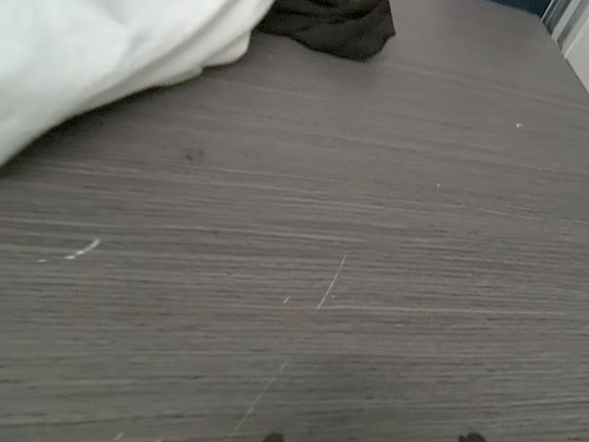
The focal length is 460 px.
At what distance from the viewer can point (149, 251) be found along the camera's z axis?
18.6cm

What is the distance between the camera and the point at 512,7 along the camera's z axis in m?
0.441

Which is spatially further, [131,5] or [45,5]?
[131,5]

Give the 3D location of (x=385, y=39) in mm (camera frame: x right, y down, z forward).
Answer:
(60, -110, 284)

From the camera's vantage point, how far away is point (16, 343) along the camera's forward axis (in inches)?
6.41

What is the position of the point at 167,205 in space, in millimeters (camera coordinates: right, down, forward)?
(-49, -7, 200)

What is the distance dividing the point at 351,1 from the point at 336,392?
241mm

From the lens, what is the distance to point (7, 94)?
173 mm

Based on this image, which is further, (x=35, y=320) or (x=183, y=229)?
(x=183, y=229)

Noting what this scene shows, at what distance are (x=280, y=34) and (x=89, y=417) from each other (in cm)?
22.2

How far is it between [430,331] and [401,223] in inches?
2.06

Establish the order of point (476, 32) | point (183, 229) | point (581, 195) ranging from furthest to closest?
point (476, 32) → point (581, 195) → point (183, 229)

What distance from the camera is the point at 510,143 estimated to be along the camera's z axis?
269 mm

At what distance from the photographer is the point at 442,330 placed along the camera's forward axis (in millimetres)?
181

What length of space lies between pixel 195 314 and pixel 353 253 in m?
0.066

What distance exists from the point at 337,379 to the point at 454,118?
7.06 inches

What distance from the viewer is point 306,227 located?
204mm

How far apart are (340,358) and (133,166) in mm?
115

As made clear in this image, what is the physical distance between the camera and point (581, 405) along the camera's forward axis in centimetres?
17.0

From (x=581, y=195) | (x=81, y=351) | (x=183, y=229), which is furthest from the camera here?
(x=581, y=195)

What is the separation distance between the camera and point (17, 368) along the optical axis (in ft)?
0.520

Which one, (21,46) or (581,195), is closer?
(21,46)

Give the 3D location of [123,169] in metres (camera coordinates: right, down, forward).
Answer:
(-0.068, -0.021, 0.208)
